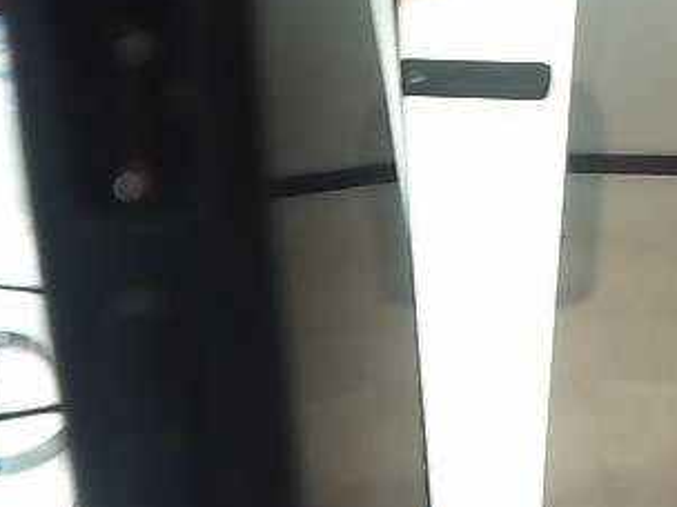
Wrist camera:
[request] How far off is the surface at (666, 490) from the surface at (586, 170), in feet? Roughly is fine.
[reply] 3 feet
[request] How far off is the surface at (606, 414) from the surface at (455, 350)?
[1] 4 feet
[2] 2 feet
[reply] [1]
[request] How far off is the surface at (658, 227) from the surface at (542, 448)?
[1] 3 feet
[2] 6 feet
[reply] [2]
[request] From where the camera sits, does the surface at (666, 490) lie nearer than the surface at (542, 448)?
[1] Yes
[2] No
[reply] [2]
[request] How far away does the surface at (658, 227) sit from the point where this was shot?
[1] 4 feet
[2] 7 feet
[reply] [2]
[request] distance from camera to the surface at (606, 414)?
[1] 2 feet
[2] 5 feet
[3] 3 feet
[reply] [2]
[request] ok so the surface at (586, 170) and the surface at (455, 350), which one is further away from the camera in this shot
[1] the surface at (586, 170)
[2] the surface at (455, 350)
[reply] [1]
